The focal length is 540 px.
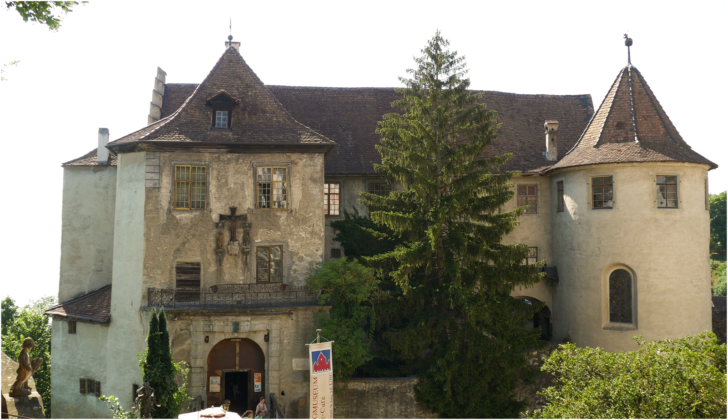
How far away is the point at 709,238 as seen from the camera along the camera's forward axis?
21.9 metres

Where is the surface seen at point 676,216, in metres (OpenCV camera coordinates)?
(12.43, 0.26, 21.42)

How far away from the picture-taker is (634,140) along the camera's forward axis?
22359 millimetres

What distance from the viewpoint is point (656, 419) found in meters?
11.9

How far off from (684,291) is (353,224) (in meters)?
13.4

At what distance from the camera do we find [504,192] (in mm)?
20766

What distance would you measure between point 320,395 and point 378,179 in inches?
419

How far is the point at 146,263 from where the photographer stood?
19391 millimetres

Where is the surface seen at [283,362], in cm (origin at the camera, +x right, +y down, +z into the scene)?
(-286, 542, 1917)

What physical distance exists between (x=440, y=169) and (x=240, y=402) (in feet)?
38.3

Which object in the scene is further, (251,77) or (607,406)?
(251,77)

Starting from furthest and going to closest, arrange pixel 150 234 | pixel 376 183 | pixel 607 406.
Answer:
pixel 376 183 → pixel 150 234 → pixel 607 406

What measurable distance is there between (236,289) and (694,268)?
702 inches

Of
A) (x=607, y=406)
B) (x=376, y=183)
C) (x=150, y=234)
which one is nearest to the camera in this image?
(x=607, y=406)

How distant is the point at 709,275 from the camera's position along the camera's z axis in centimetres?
2183

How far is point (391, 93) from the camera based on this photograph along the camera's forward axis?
91.2 ft

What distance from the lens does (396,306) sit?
20.3 meters

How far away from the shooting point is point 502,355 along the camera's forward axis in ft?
64.2

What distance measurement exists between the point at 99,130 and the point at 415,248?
50.3ft

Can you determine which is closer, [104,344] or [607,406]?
[607,406]

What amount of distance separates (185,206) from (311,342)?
22.3 feet

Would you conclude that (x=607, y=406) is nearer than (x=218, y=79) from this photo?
Yes

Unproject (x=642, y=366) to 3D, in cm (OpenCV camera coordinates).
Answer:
(683, 383, 1319)
